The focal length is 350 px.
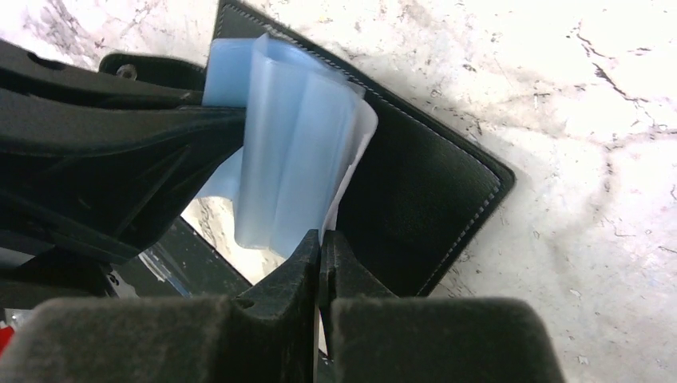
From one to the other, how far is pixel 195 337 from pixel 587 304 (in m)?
0.141

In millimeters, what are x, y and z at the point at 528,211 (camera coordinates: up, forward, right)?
(-6, 126, 69)

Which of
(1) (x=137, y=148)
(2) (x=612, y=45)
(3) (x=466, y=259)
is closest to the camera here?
(2) (x=612, y=45)

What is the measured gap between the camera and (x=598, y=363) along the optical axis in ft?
0.420

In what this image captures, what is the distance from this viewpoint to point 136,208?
13.1 centimetres

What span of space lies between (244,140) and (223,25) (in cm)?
7.1

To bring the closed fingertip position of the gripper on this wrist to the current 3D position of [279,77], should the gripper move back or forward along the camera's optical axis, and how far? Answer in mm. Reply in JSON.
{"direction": "back", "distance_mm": 20}

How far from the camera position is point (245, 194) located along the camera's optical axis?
0.154 meters

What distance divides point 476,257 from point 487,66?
7.4 cm

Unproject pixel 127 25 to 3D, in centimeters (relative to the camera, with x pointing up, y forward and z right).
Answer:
(10.8, 21.9, -13.7)

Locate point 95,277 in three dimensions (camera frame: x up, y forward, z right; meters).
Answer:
(-0.032, 0.130, -0.093)

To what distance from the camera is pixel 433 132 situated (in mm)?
129

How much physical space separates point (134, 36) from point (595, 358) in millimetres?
293

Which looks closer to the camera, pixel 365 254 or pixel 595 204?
pixel 595 204

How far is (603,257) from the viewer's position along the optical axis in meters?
0.117

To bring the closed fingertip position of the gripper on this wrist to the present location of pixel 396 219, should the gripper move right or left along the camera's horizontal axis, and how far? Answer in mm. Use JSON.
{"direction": "right", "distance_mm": 30}

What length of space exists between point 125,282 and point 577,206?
0.366 meters

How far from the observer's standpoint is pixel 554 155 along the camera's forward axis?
0.117 meters

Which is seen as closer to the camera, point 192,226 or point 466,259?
point 466,259

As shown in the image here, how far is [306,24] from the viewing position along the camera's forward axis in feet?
0.498

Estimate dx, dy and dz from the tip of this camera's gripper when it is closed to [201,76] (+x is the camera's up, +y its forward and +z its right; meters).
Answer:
(0.082, 0.040, -0.070)

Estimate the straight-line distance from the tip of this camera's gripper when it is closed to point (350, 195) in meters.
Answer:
0.022

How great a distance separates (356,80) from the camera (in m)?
0.139

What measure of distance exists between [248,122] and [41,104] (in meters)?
0.066

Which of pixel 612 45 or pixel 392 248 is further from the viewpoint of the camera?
pixel 392 248

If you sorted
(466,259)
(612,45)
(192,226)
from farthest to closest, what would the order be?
1. (192,226)
2. (466,259)
3. (612,45)

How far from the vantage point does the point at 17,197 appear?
92 millimetres
